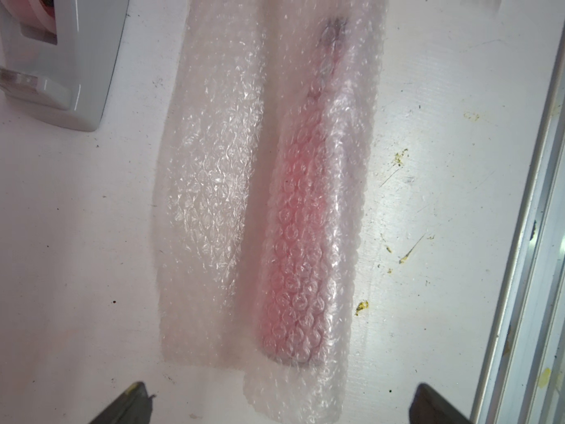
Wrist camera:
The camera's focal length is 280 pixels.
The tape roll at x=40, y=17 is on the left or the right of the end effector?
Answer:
Left
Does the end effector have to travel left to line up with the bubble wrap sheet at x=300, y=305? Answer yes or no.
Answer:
No
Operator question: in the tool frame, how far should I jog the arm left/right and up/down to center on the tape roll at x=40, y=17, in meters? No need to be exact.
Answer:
Left: 0.15 meters and up: 0.13 meters
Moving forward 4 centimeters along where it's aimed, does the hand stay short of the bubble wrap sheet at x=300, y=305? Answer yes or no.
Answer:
Yes
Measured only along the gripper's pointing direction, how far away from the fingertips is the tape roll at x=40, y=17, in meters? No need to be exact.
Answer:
0.15 meters
